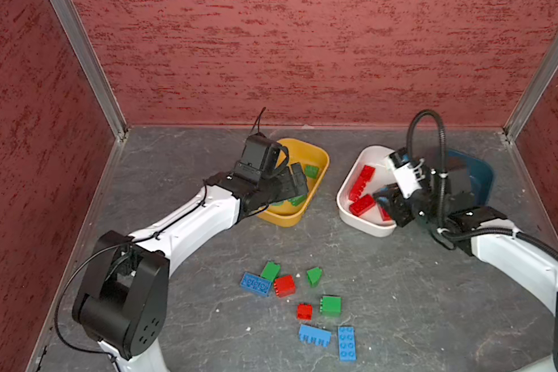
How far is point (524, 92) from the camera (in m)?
1.157
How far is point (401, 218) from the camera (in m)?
0.810
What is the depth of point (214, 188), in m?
0.647
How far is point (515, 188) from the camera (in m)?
1.108
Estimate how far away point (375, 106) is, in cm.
120.3
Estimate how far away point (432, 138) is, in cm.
122.7
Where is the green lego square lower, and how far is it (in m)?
(330, 305), 0.877 m
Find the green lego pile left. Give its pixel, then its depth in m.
(270, 270), 0.922 m
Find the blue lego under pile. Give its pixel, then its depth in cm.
(260, 287), 91.0 cm
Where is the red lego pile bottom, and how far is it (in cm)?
(285, 286), 91.8 cm
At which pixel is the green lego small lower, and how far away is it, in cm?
(314, 276), 91.6 cm
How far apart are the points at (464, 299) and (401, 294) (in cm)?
13.7
